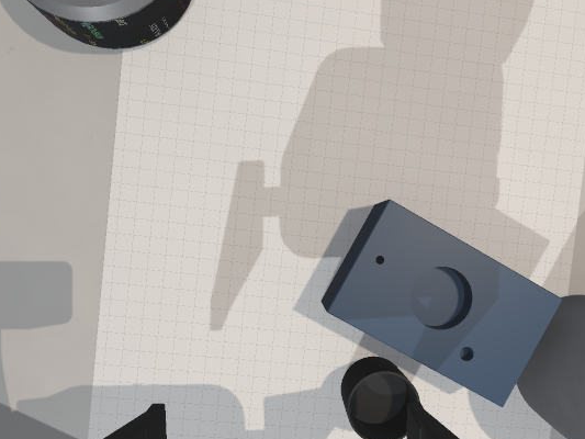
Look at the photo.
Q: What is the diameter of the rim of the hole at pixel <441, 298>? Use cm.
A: 3.0
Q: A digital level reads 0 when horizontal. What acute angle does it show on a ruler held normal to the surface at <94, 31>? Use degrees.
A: 0
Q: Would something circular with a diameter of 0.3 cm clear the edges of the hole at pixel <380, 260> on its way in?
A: Yes.
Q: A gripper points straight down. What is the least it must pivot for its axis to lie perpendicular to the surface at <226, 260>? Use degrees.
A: 0
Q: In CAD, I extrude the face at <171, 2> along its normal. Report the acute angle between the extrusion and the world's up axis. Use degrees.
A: 90
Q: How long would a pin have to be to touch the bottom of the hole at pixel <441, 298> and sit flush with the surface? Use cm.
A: 0.9
